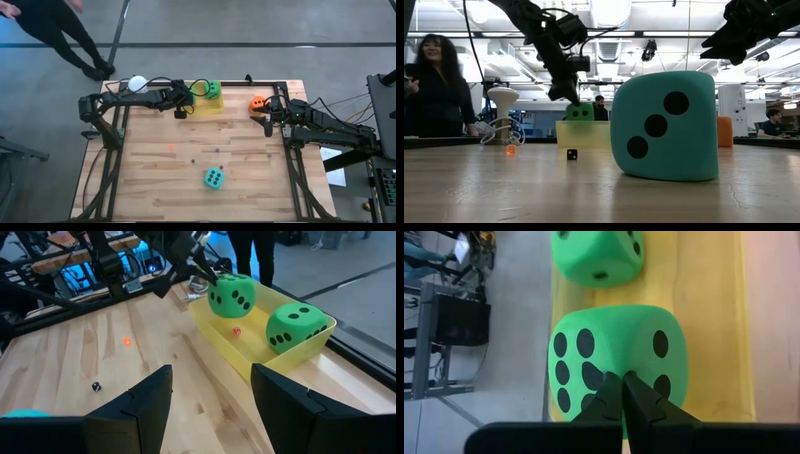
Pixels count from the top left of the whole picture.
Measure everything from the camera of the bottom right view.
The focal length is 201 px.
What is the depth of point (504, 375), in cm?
207.0
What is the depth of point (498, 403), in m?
2.120
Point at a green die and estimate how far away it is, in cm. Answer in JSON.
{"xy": [617, 357], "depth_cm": 10.1}
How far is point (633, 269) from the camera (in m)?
0.220
